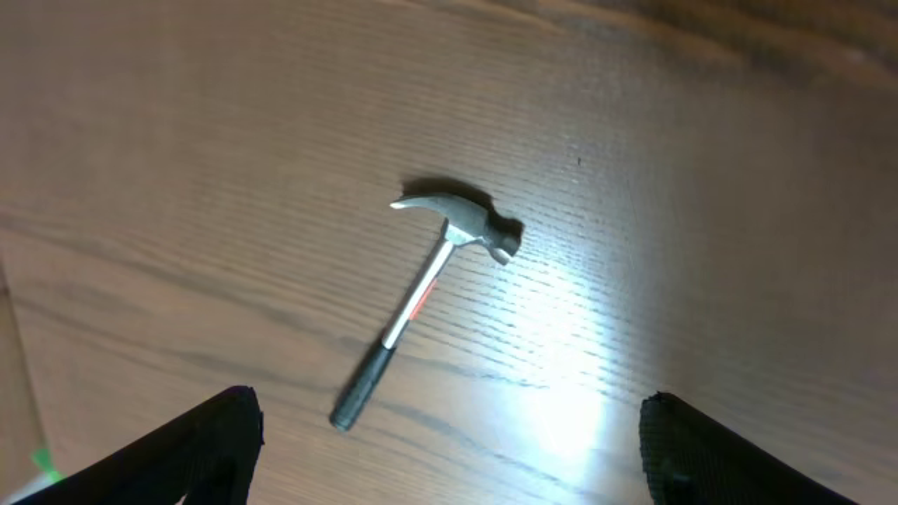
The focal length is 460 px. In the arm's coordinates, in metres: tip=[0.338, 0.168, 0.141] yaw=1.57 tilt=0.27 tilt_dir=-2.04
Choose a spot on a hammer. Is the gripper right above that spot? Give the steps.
Hammer: at (472, 226)
Spot straight below the gripper: (521, 224)
Offset right in the image ≈ -0.024 m
Offset up in the image ≈ 0.001 m
Image right, in the arm's axes = (cos(yaw), sin(yaw)) = (cos(1.57), sin(1.57)) = (0.001, 1.000)
Image up, in the arm's axes = (-sin(yaw), cos(yaw)) = (-1.000, 0.001)
Move = offset right * image right + offset up * image up = -0.024 * (0.001, 1.000) + 0.001 * (-1.000, 0.001) = (-0.001, -0.024) m
Goal = tip + move = (0.338, 0.168) + (-0.001, -0.024) = (0.337, 0.144) m
Length of the move = sqrt((-0.001)^2 + (-0.024)^2) = 0.024 m
Lined up (within 0.02 m)? 0.024 >= 0.02, so no
